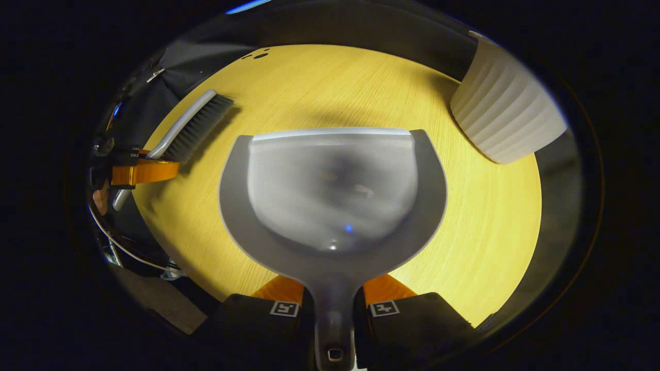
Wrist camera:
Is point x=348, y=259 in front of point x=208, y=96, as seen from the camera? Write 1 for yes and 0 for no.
1

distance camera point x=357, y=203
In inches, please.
Approx. 6.5 inches.

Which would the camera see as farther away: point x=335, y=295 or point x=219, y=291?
Point x=219, y=291.

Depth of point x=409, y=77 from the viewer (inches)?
Approx. 10.3 inches.

